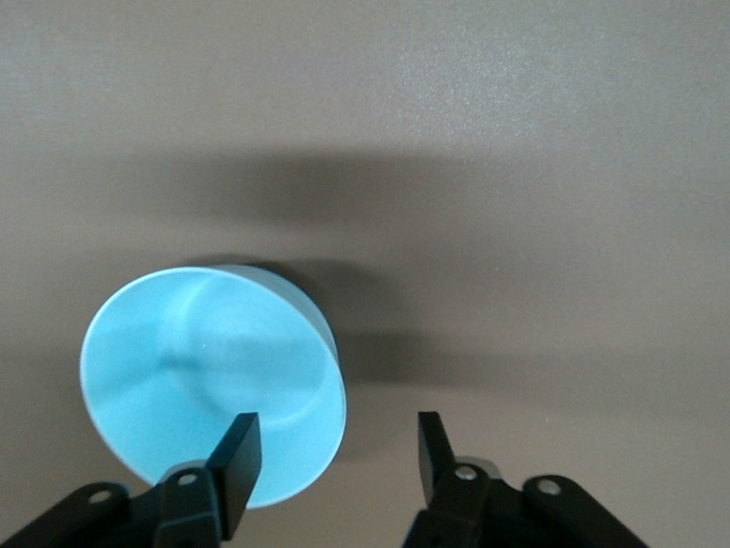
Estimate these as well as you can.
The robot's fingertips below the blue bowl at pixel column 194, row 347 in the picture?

Yes.

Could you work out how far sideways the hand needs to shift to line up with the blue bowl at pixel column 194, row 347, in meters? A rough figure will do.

Should be 0.08 m to the left.

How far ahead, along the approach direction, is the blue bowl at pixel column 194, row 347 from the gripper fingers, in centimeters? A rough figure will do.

Looks like 8 cm.

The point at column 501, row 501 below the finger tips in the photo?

Yes.

